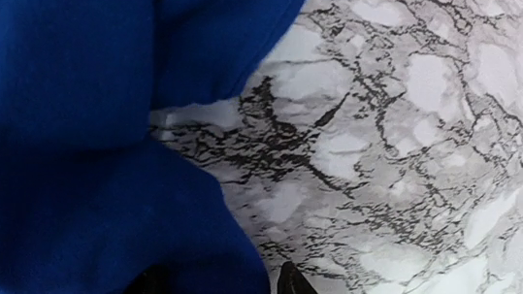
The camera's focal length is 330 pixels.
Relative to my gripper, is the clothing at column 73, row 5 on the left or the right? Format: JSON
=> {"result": "left"}
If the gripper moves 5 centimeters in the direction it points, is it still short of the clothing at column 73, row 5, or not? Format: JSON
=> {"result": false}
